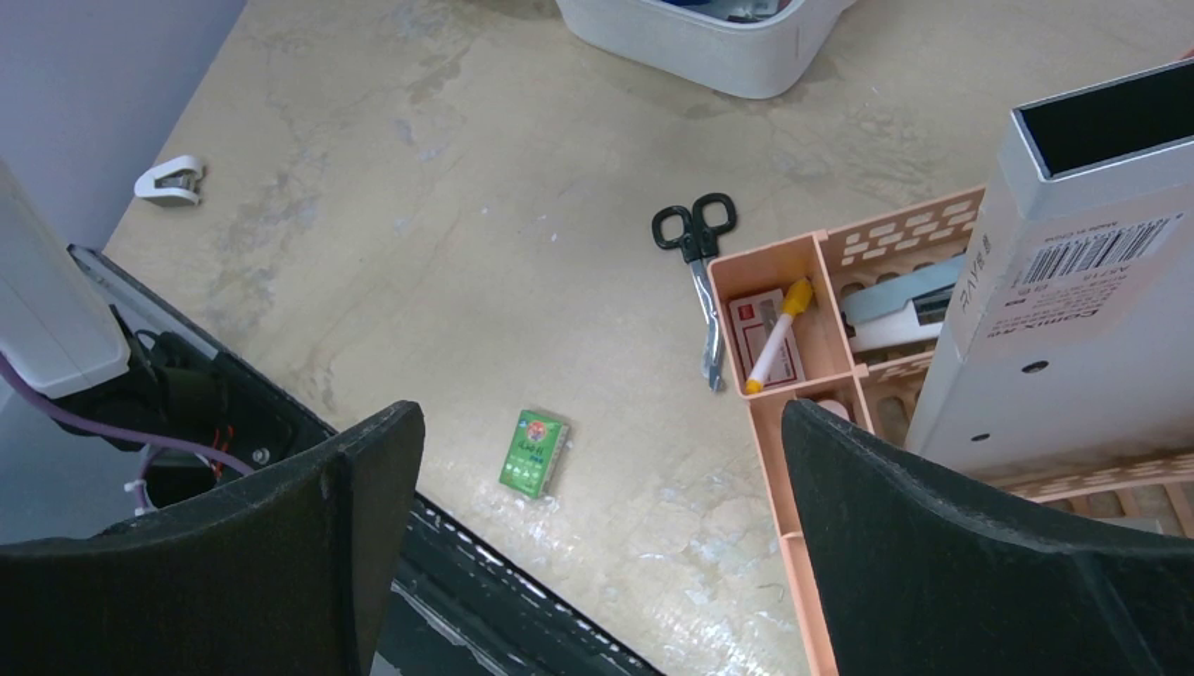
**From where this photo was taken, how far away is the small green box near x=541, y=433, in centimetres?**
45 centimeters

**7 centimeters wide hole, the small green box near x=541, y=433 pass or not**
yes

**What's the end-to-end length of the small green box near x=541, y=433, in centimetres?**
6 centimeters

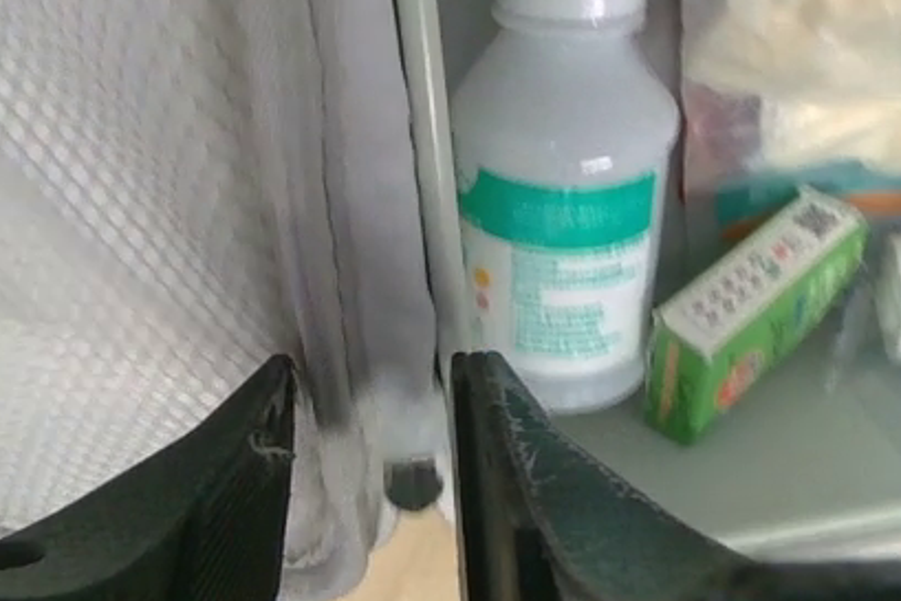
**From where this photo was taken, how far away is the green box near x=734, y=322, in centimetres?**
19 centimeters

**What's the end-to-end length of the green box near x=734, y=322, in centimetres?**
6 centimeters

